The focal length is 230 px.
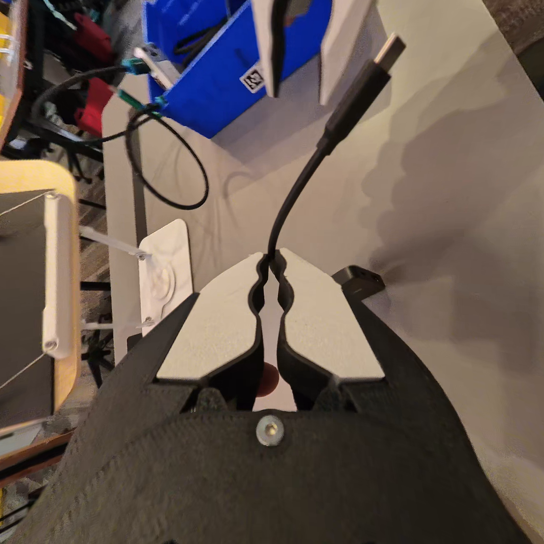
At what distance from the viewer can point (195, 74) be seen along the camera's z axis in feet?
0.950

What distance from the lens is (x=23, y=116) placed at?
1.690 meters

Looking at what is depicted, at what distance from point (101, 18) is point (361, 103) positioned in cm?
467.5

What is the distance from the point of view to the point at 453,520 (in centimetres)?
3.8

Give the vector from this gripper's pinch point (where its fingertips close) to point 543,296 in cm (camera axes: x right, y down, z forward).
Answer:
(20.8, 2.9, 3.2)

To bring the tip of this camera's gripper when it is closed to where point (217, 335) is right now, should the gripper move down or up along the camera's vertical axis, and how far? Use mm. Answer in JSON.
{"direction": "down", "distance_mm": 31}

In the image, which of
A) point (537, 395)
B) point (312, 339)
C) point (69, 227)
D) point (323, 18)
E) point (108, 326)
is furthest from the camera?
point (108, 326)

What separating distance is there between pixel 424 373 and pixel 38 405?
0.369 metres

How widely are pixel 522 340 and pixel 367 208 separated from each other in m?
0.171

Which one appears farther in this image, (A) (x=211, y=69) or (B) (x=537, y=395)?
(A) (x=211, y=69)

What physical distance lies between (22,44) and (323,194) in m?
2.664

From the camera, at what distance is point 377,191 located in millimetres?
247

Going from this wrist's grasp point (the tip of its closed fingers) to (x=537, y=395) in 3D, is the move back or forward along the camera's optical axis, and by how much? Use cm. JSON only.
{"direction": "forward", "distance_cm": 3.0}

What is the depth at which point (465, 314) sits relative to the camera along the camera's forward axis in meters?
0.199

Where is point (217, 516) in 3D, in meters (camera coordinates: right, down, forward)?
(-0.009, 0.041, 0.038)

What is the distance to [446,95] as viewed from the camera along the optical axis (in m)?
0.220

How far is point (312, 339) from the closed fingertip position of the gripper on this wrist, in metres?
0.077

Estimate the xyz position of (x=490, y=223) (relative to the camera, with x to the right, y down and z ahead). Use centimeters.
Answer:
(18.7, -4.1, 19.5)

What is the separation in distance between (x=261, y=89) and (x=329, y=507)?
0.428 metres

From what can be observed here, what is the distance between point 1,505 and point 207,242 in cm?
600.8

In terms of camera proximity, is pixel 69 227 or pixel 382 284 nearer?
pixel 382 284

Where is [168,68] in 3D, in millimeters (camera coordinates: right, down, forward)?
(-156, -306, 343)

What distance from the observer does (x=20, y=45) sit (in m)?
1.561

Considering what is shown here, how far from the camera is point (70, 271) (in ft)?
0.951

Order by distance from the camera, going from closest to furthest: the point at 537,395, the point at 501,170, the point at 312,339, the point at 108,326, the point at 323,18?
the point at 312,339, the point at 537,395, the point at 501,170, the point at 323,18, the point at 108,326

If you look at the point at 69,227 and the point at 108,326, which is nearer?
the point at 69,227

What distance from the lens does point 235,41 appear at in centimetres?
26.6
